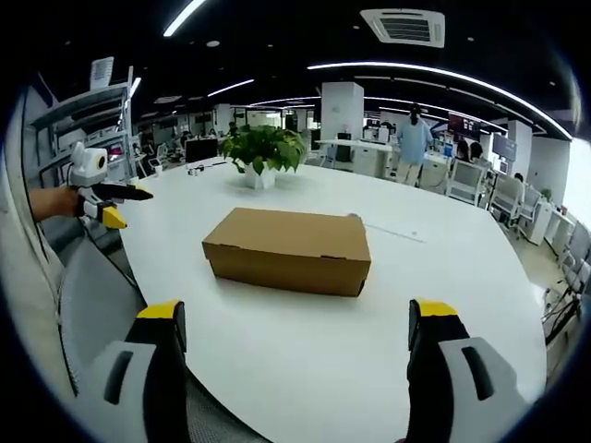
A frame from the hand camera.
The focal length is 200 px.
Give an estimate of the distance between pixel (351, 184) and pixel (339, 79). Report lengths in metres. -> ~5.510 metres
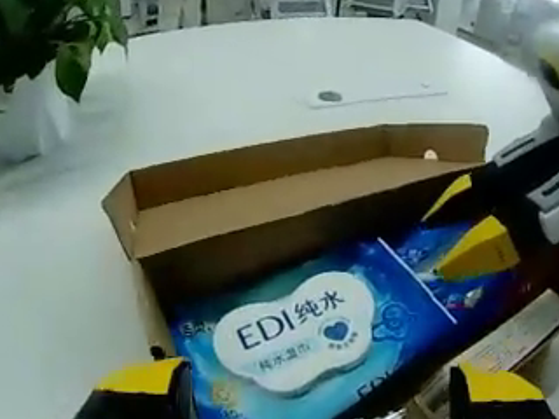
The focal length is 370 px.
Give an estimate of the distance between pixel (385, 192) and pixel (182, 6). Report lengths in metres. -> ~2.778 metres
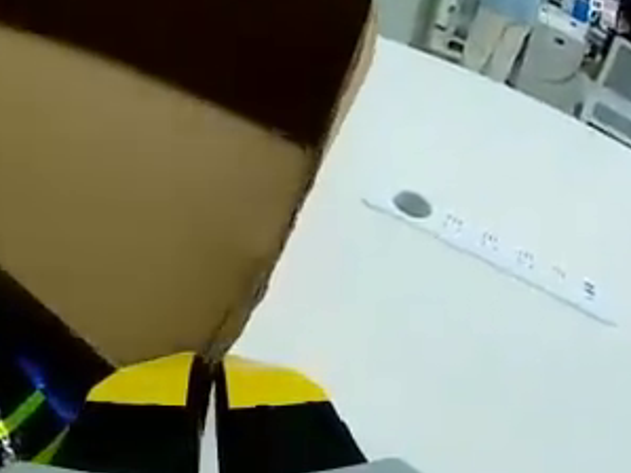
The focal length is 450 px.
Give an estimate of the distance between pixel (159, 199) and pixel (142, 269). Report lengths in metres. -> ~0.030 metres
